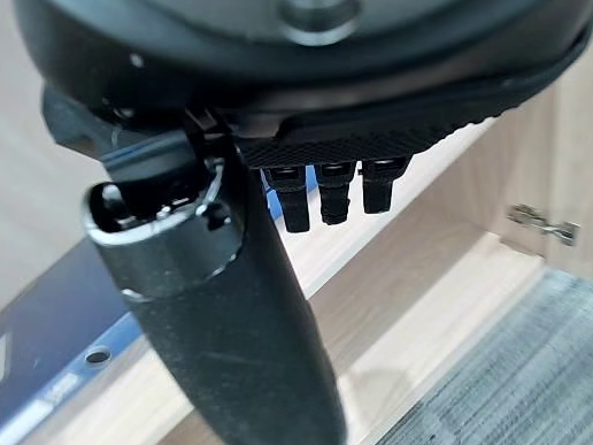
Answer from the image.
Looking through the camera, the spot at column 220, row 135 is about 6.0 centimeters away.
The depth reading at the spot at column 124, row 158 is 5.7 centimeters.
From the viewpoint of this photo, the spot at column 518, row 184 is 46.7 centimeters away.
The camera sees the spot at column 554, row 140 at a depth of 38.8 centimeters.
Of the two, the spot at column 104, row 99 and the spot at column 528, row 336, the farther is the spot at column 528, row 336.
